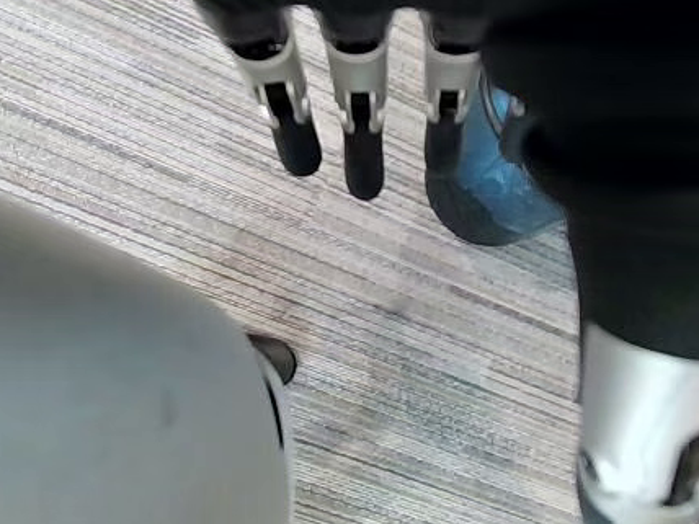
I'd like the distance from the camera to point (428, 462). 0.560 m.
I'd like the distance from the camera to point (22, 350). 0.098 m.
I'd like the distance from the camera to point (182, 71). 0.600 m.
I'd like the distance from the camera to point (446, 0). 0.063 m.
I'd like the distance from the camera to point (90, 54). 0.589 m.
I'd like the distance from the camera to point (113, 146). 0.575 m.
